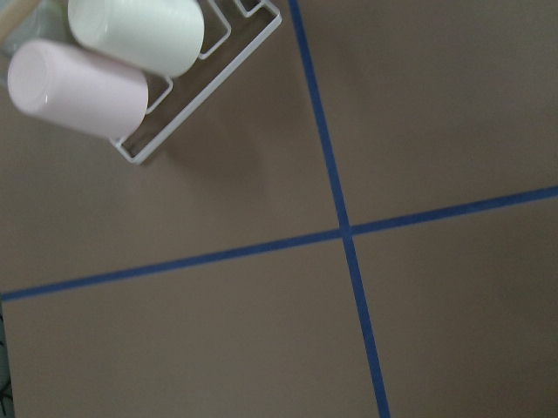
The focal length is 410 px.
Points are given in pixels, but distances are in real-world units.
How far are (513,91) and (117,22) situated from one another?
0.357 metres

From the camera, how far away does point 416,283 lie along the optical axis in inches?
15.38

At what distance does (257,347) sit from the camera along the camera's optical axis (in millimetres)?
413

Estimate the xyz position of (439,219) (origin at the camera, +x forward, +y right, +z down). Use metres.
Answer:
(0.392, 0.155, 0.008)

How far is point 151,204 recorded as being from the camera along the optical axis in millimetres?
448

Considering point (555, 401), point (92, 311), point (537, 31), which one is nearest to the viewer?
point (555, 401)

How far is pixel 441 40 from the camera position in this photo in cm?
40.8

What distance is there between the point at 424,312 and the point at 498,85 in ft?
0.759

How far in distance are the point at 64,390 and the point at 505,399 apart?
451 mm

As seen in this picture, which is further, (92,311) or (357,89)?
(92,311)

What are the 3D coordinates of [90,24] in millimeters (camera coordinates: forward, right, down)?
(290, -136, -134)

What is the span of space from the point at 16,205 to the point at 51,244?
2.70 inches

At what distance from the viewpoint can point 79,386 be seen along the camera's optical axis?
0.445 m

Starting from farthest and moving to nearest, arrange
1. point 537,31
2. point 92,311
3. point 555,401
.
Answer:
point 92,311, point 537,31, point 555,401

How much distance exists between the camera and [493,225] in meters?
0.383

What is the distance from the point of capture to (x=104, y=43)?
296mm

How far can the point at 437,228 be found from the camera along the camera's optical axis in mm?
392

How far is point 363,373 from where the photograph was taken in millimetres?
392

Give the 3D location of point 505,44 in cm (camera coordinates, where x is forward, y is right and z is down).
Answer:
(39.6, 22.1, -16.4)

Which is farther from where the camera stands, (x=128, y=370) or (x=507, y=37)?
(x=128, y=370)

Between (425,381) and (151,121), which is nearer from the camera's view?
(425,381)

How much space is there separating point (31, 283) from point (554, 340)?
1.788 ft

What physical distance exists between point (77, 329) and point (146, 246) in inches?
4.81
